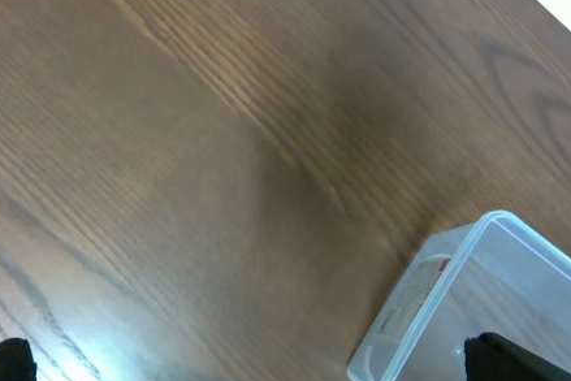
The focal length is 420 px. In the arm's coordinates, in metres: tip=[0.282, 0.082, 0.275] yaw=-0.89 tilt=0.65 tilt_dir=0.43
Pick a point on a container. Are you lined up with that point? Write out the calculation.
Container: pixel (491, 281)
Spot straight below the gripper: (202, 298)
Offset right in the picture: about 0.285 m
Offset up in the picture: about 0.017 m
Picture right, in the arm's axes = (cos(yaw), sin(yaw)) = (cos(-0.89), sin(-0.89)) = (0.629, -0.777)
Picture up, in the arm's axes = (-sin(yaw), cos(yaw)) = (0.777, 0.629)
Move = offset right * picture right + offset up * picture up = 0.285 * (0.629, -0.777) + 0.017 * (0.777, 0.629) = (0.192, -0.211) m
Goal = tip + move = (0.282, 0.082) + (0.192, -0.211) = (0.474, -0.129) m
Distance to move = sqrt(0.192^2 + (-0.211)^2) = 0.285 m
Lined up (within 0.02 m)? 0.285 >= 0.02, so no
